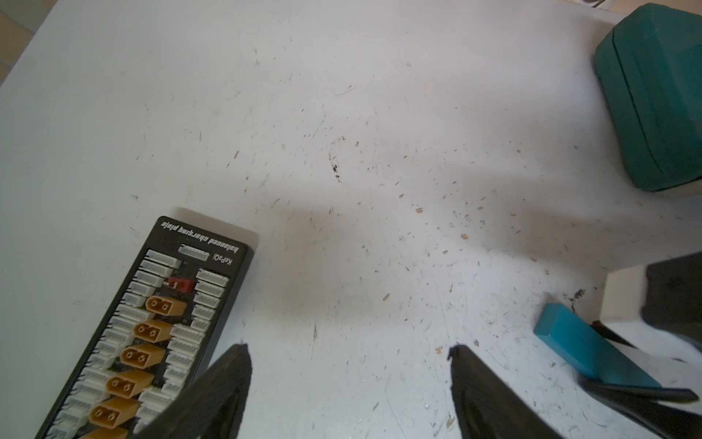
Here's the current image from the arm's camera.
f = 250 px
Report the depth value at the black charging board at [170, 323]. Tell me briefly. Roughly 163 mm from the viewpoint.
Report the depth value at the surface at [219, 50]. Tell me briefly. Roughly 252 mm from the viewpoint.
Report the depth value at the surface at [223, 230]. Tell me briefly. Roughly 200 mm from the viewpoint.
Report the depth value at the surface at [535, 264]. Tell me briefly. Roughly 223 mm from the viewpoint.
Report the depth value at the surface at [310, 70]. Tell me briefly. Roughly 258 mm from the viewpoint.
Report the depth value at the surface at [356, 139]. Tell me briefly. Roughly 240 mm from the viewpoint.
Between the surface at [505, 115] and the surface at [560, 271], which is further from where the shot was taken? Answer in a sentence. The surface at [505, 115] sits farther back.
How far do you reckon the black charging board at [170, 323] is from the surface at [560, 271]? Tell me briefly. 318 mm or so.
